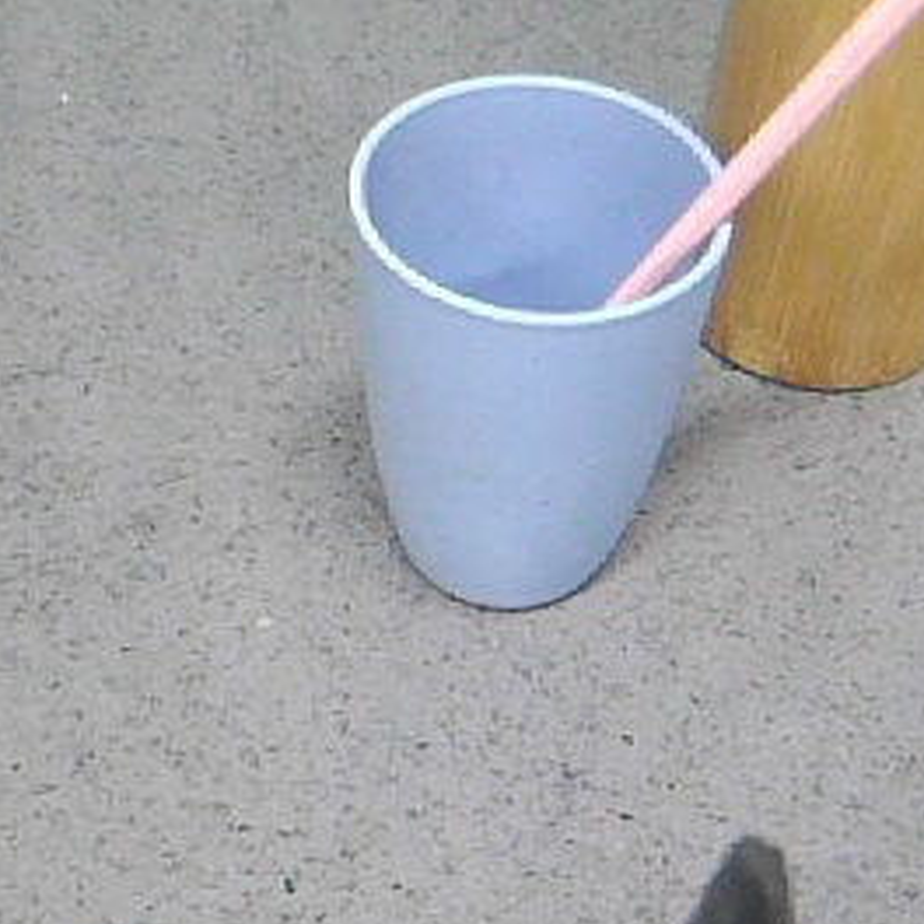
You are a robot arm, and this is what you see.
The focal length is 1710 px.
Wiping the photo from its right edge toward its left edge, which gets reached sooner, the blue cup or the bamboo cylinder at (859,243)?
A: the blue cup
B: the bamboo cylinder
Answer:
B
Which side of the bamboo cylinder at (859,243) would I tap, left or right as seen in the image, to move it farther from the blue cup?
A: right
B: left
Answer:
B
